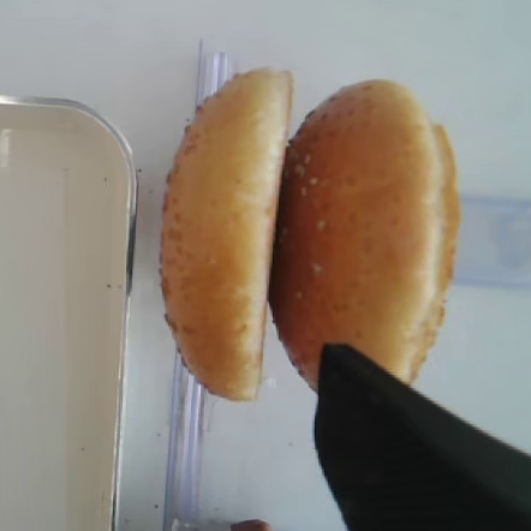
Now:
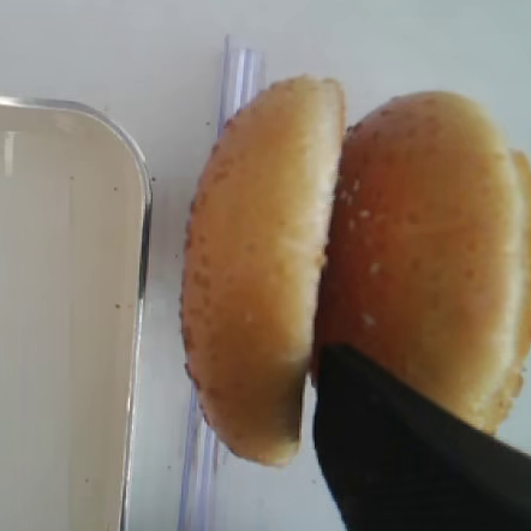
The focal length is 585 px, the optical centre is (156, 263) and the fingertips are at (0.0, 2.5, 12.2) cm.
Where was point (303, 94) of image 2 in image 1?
[258, 80]
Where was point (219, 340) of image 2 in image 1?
[190, 282]
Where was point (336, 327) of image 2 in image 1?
[294, 278]
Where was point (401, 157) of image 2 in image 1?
[342, 133]
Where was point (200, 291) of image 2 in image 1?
[174, 244]
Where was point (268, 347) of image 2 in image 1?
[229, 284]
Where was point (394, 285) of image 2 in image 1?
[336, 236]
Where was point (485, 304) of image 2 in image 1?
[409, 246]
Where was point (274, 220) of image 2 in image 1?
[232, 179]
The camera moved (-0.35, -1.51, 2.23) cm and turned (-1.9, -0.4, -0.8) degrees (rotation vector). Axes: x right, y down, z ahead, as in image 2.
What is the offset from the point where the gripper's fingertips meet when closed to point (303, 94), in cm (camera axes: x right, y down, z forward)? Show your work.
Match in image 1: (258, 80)
Lens distortion: small
With the camera's turn undone = (258, 80) rotated by (1.9, 0.4, 0.8) degrees = (266, 60)
Disparity in x = 266 - 303 = -37 px
Pixels from centre = 266 - 156 = 110 px
Depth = (focal length * move right - pixels from centre * move ahead) / disparity = (585 * (-0.35) - 110 * 2.23) / (-37) = (-204.75 - 245.3) / (-37) = -450.05 / (-37) = 12.2 cm
Right of the camera = (x - centre x) * depth / focal length = (303 - 156) * 12.2 / 585 = 3.1 cm
Down from the camera = (y - centre y) * depth / focal length = (94 - 263) * 12.2 / 585 = -3.5 cm
From the fingertips = (right, down, depth) - fingertips = (3.1, -3.5, 12.2) - (0.0, 2.5, 12.2) = (3.1, -6.0, 0.0) cm
Would the fingertips close on that exact spot? no
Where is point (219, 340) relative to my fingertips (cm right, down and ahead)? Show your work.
Match in image 1: (190, 282)
Lens distortion: small
With the camera's turn undone = (190, 282) rotated by (1.9, 0.4, 0.8) degrees = (194, 263)
Disparity in y = 263 - 340 = -77 px
Pixels from centre = 263 - 263 = 0 px
Depth = (focal length * move down - pixels from centre * move ahead) / disparity = (585 * (-1.51) - 0 * 2.23) / (-77) = (-883.35 - 0) / (-77) = -883.35 / (-77) = 11.5 cm
Right of the camera = (x - centre x) * depth / focal length = (219 - 156) * 11.5 / 585 = 1.2 cm
Down from the camera = (y - centre y) * depth / focal length = (340 - 263) * 11.5 / 585 = 1.5 cm
From the fingertips = (right, down, depth) - fingertips = (1.2, 1.5, 11.5) - (0.0, 2.5, 12.2) = (1.2, -1.0, -0.7) cm
Would the fingertips close on that exact spot? maybe
